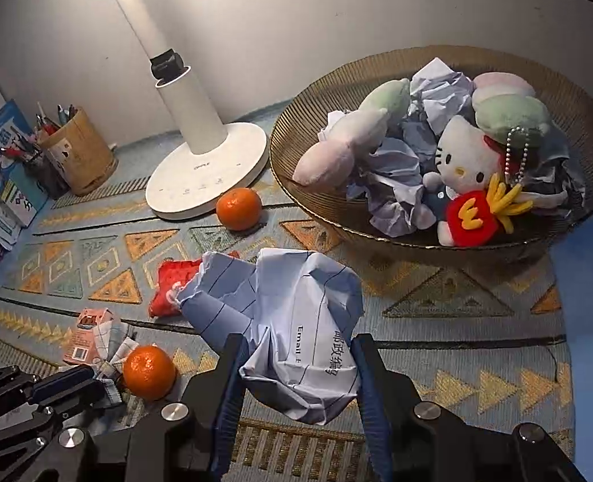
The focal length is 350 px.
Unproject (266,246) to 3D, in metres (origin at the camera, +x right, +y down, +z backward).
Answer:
(-0.026, 0.004, -0.299)

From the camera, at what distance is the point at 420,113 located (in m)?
0.24

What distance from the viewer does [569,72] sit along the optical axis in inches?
11.02

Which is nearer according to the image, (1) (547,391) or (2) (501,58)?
(1) (547,391)

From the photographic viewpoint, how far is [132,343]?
0.871 feet

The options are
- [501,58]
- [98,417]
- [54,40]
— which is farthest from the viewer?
[54,40]

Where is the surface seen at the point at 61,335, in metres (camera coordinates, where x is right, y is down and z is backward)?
(-0.254, 0.100, -0.310)

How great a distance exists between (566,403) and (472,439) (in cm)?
15.1

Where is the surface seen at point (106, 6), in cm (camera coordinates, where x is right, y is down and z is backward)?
(-25.0, -31.4, -34.0)

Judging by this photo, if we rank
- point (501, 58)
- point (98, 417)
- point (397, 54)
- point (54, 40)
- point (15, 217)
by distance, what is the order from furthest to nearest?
1. point (15, 217)
2. point (54, 40)
3. point (397, 54)
4. point (501, 58)
5. point (98, 417)

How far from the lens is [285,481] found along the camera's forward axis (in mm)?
170

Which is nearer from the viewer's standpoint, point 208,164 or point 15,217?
point 208,164

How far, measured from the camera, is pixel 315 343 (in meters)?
0.11

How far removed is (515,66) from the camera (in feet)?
0.86

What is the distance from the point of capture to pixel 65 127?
1.396 ft

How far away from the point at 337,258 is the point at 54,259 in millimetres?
401

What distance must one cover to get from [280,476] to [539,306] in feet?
0.64

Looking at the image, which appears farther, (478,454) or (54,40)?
(54,40)

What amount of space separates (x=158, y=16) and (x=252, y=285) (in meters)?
0.40

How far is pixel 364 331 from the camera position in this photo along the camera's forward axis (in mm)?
221

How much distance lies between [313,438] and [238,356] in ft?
0.39

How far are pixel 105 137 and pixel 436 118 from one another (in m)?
0.53

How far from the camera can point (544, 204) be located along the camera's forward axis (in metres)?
0.18
